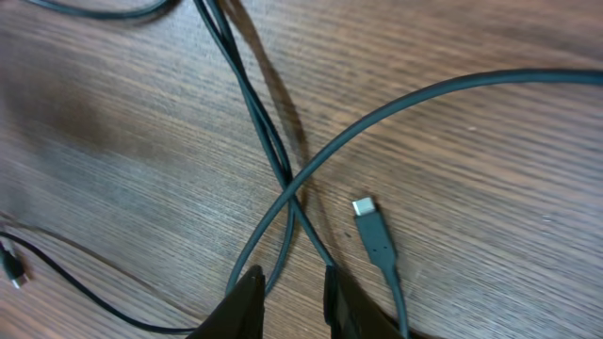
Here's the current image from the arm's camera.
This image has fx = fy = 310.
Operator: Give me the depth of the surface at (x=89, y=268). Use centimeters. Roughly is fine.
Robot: 20 cm
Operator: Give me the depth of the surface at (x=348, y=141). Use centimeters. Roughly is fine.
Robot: 13 cm
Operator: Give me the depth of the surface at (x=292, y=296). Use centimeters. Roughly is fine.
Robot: 16 cm
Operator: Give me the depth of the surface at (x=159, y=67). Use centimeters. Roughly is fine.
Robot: 14 cm
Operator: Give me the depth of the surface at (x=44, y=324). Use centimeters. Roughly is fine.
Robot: 24 cm
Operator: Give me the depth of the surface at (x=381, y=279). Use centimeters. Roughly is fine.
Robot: 14 cm
